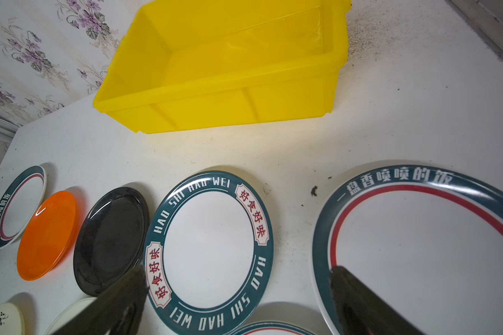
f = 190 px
**Question:** With 6 cm more along my pointing direction, would I still be short of the lettered plate at <211, 248>? Yes or no?
**Answer:** Yes.

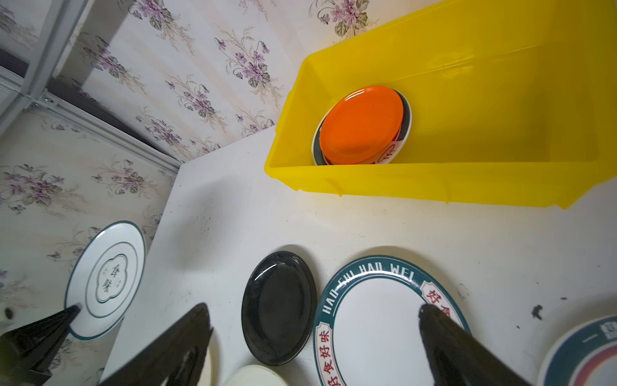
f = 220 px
**Question:** With 60 cm more along my pointing direction, would I still be short of the dark-rimmed plate at <390, 151>? Yes or no?
**Answer:** No.

